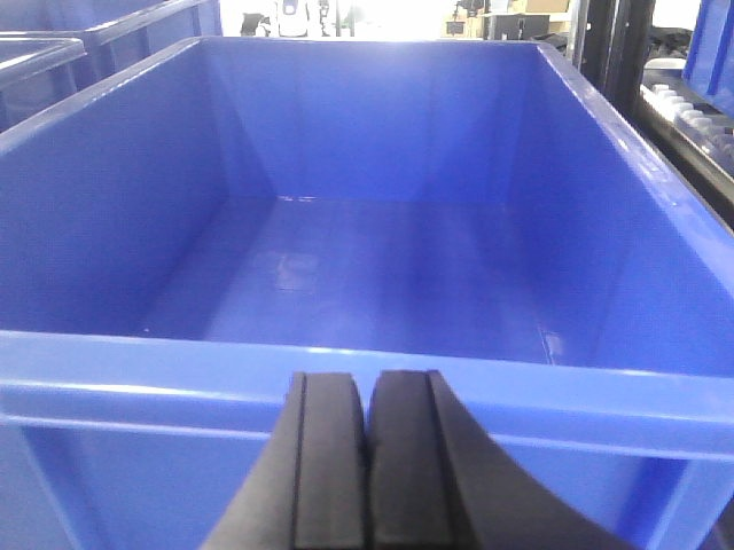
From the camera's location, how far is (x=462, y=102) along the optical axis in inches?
22.38

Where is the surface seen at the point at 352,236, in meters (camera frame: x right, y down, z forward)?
(-0.013, -0.019, 0.559)

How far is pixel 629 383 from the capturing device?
6.17 inches

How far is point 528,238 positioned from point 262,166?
0.291m

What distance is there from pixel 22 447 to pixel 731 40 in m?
1.003

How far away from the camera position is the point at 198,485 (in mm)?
190

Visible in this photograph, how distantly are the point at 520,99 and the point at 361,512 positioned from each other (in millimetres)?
545

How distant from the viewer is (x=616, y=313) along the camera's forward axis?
29.0cm

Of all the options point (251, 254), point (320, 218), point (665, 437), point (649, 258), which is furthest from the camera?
point (320, 218)

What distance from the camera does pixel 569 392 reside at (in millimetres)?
154

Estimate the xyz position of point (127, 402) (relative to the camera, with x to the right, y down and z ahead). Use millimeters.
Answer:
(-64, 40, 154)

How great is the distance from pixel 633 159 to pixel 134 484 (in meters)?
0.265

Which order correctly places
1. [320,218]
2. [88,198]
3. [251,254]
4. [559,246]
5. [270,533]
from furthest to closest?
1. [320,218]
2. [251,254]
3. [559,246]
4. [88,198]
5. [270,533]

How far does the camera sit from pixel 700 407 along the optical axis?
0.150 meters

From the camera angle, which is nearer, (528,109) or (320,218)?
(528,109)

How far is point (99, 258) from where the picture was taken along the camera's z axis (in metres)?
0.383

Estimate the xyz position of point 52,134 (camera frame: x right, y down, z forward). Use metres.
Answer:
(-0.184, -0.071, 0.337)

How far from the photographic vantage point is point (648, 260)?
255 millimetres

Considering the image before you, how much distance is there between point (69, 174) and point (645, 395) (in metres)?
0.336

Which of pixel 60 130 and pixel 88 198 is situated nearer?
pixel 60 130

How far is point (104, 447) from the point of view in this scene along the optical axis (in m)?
0.181

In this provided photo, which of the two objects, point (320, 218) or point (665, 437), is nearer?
point (665, 437)

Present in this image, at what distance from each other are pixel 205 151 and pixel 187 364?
0.443m
